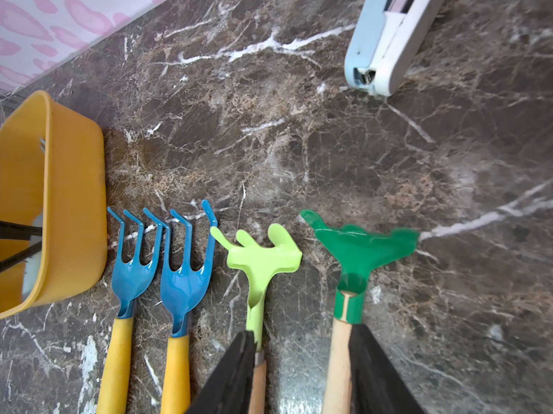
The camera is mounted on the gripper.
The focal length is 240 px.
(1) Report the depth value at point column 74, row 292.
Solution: roughly 29.0 centimeters
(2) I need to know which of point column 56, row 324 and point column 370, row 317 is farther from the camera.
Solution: point column 56, row 324
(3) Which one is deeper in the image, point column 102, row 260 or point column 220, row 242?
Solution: point column 102, row 260
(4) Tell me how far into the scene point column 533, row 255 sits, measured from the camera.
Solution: roughly 12.5 centimeters
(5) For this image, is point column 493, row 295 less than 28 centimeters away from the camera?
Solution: yes
